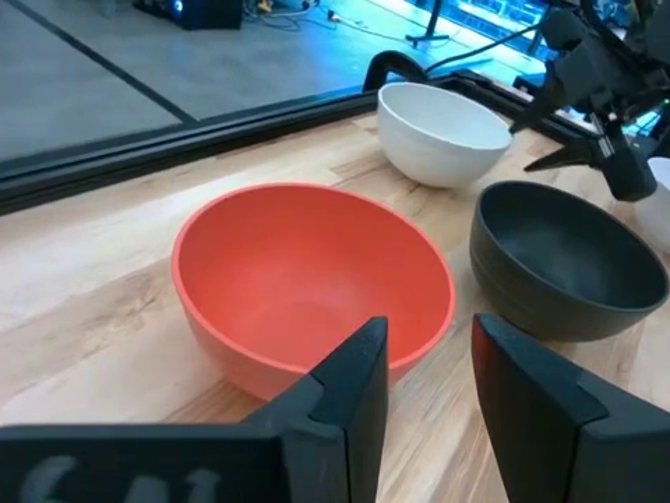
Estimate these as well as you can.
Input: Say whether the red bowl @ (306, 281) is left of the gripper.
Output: Yes.
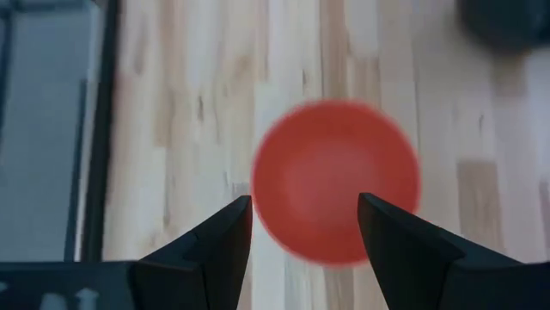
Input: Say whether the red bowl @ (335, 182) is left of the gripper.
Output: No.
